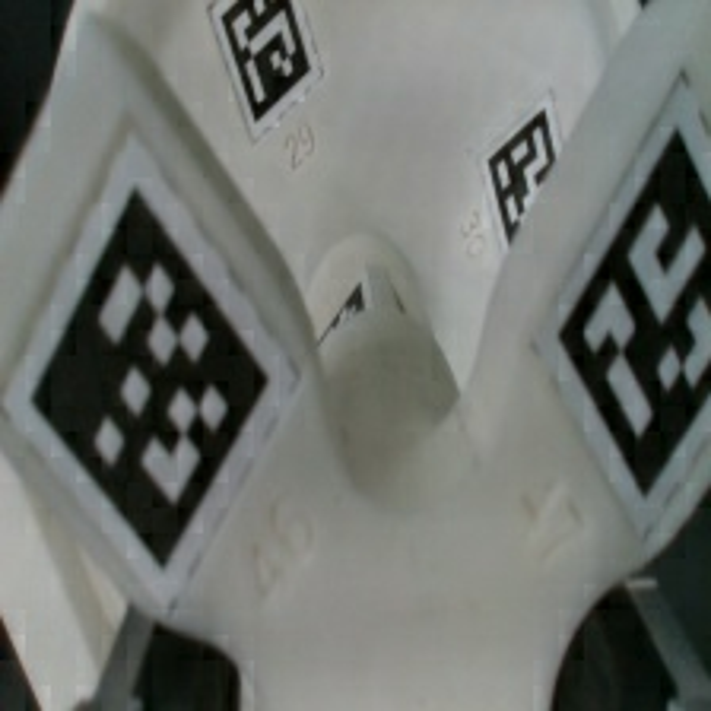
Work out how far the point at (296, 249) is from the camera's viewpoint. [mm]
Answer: approximately 167 millimeters
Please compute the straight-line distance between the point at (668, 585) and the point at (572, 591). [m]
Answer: approximately 0.169 meters
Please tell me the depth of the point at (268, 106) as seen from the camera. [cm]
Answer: approximately 15.9 centimeters
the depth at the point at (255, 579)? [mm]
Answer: approximately 64 millimeters
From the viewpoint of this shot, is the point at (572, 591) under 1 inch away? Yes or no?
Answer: no
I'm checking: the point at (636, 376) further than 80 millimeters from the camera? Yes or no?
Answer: no
